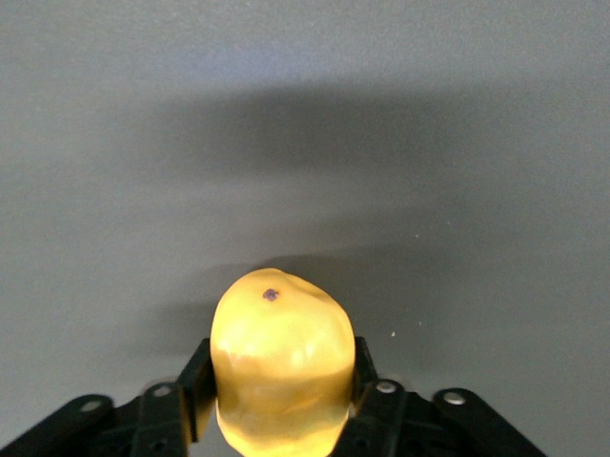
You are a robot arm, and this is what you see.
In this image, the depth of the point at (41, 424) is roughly 99 mm.
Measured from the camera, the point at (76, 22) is 119 mm away.
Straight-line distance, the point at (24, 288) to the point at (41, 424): 86 mm.
